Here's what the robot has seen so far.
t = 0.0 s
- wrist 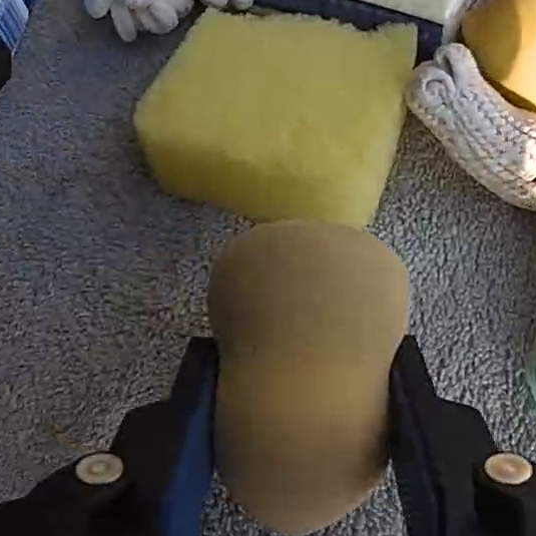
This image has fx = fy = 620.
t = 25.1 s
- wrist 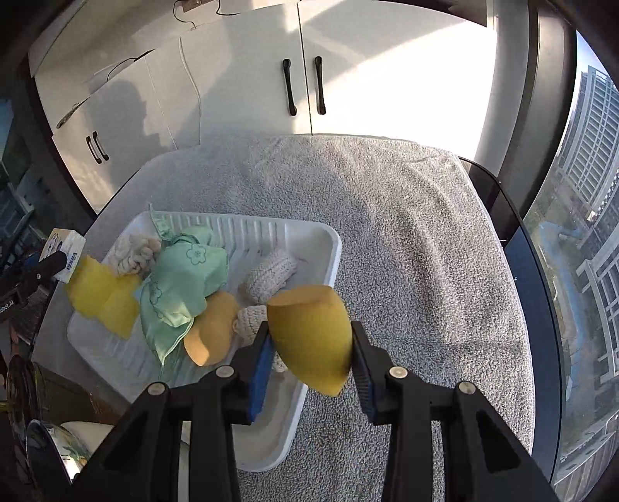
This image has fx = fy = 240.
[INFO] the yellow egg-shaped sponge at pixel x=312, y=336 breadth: 0.034 m
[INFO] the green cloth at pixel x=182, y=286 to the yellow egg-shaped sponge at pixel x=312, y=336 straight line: 0.088 m
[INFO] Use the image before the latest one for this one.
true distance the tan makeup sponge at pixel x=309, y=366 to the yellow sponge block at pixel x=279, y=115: 0.075 m
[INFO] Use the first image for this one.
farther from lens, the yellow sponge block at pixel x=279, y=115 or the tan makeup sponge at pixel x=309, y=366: The yellow sponge block
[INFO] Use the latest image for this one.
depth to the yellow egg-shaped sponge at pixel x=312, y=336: 0.093 m
